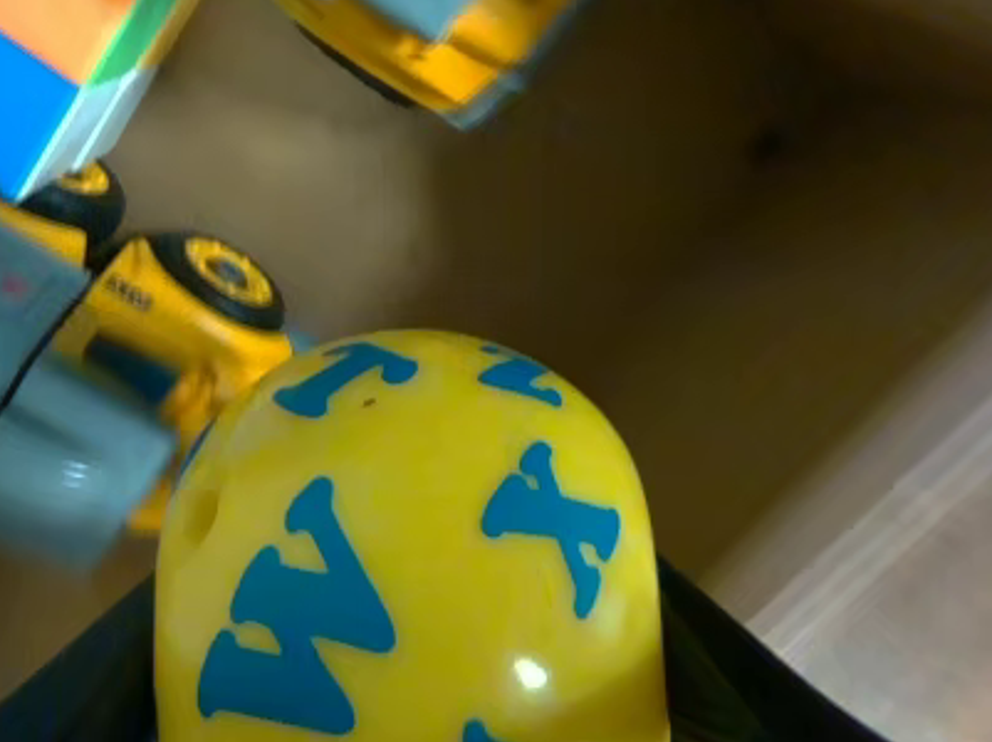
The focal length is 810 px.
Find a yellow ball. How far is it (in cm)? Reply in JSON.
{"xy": [409, 589], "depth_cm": 6.7}
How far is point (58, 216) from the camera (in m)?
0.153
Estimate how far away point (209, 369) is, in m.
0.150
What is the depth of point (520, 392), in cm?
8.0
